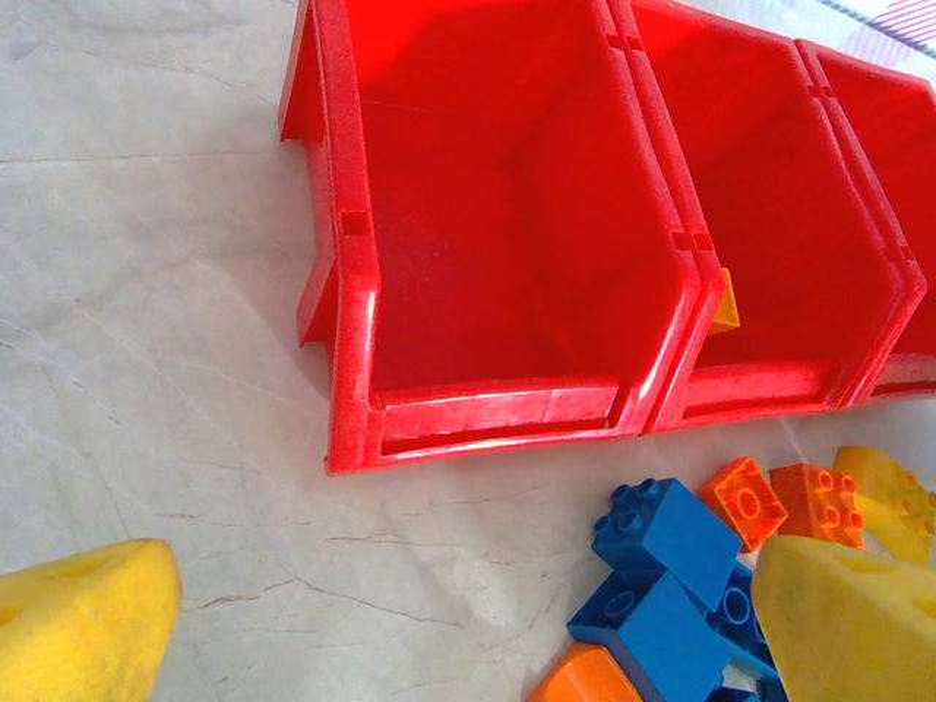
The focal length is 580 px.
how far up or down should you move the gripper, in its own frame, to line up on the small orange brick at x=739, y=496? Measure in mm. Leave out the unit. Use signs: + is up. -96
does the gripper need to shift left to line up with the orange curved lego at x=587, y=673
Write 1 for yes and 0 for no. 0
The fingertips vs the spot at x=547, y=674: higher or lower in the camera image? higher
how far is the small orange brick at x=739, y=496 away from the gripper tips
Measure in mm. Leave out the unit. 205
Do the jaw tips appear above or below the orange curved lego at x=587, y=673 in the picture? above
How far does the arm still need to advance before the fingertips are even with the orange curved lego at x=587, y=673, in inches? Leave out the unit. 2.4
